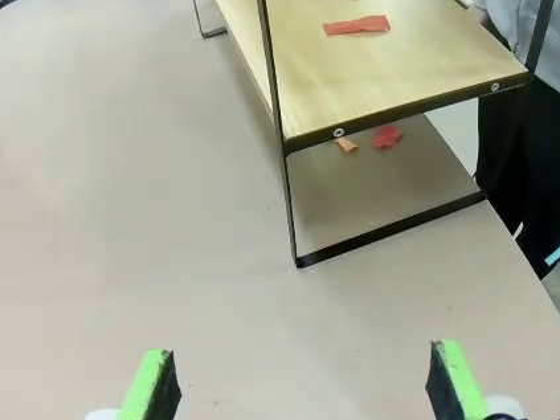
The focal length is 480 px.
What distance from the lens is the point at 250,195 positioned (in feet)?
1.584

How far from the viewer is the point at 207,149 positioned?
526mm

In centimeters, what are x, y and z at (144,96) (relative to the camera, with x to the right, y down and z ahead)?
(-17.5, -14.8, 59.2)

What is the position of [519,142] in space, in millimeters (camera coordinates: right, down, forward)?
(379, -107, 687)

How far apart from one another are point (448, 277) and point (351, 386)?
0.432 ft

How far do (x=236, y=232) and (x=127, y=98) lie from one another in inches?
10.50

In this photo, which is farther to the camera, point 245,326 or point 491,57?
point 245,326

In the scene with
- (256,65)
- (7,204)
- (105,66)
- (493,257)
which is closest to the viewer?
(256,65)

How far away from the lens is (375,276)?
418mm

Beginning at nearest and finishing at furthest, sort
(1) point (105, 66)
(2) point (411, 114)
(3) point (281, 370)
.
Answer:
1. (2) point (411, 114)
2. (3) point (281, 370)
3. (1) point (105, 66)

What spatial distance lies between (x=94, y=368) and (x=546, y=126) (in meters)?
0.648

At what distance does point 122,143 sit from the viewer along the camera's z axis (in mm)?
547

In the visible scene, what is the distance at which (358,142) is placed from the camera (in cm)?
51.1

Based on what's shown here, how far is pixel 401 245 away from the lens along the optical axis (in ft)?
1.418

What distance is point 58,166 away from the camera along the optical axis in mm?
538

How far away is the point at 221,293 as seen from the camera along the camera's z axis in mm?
422

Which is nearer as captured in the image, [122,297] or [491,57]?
[491,57]

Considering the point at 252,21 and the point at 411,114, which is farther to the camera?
the point at 252,21

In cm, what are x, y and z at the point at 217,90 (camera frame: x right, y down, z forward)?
(-7.8, -15.0, 58.4)

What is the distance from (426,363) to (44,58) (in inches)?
27.54

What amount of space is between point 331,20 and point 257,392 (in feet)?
1.026

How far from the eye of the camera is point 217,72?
60.6 centimetres

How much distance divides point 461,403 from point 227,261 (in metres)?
0.349
